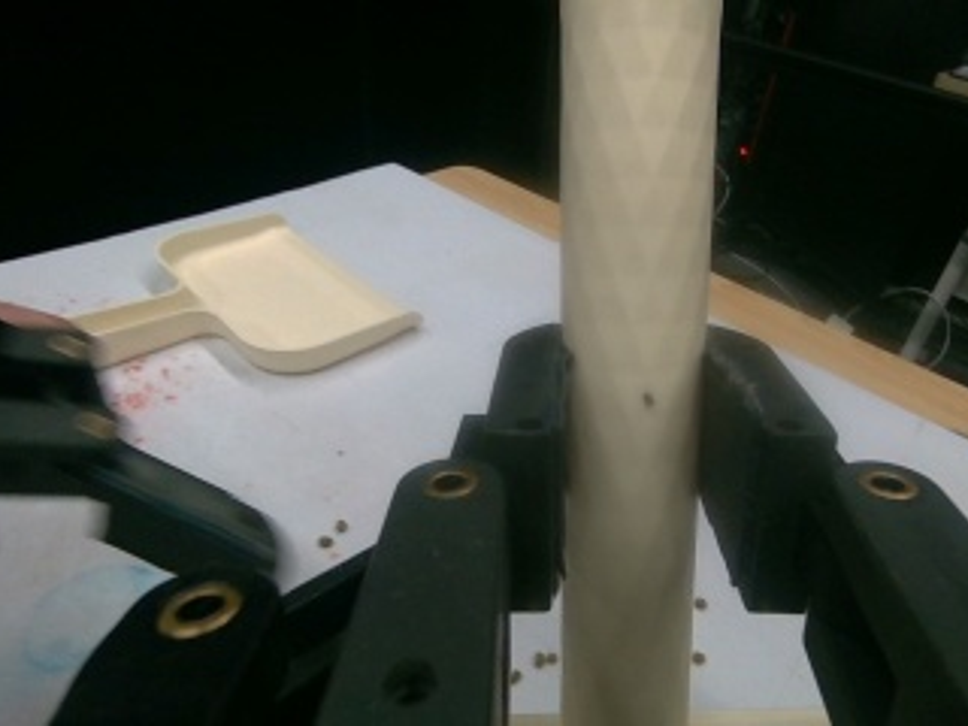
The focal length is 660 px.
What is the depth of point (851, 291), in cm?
184.0
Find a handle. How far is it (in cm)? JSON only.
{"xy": [143, 325], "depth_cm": 36.5}
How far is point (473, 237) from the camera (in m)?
0.543
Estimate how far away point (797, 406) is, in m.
0.082
